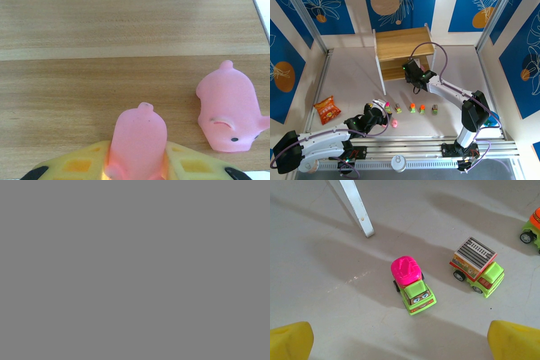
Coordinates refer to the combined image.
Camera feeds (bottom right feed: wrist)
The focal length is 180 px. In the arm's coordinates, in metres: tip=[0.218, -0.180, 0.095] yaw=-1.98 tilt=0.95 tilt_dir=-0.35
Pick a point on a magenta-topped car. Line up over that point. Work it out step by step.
Magenta-topped car: at (412, 285)
Going straight down, the gripper lands at: (407, 343)
Error right in the picture: about 0.007 m
Error up in the picture: about 0.046 m
Picture right, in the arm's axes = (cos(yaw), sin(yaw)) = (cos(-1.98), sin(-1.98)) = (-0.398, -0.917)
Picture up, in the arm's axes = (-sin(yaw), cos(yaw)) = (0.917, -0.398)
Move = error right * picture right + error up * picture up = 0.007 * (-0.398, -0.917) + 0.046 * (0.917, -0.398) = (0.039, -0.025) m
New position = tip + move = (0.218, -0.180) + (0.039, -0.025) = (0.257, -0.205) m
Length of the move = sqrt(0.039^2 + (-0.025)^2) = 0.046 m
Lined up before moving (within 0.02 m)? 0.046 >= 0.02, so no
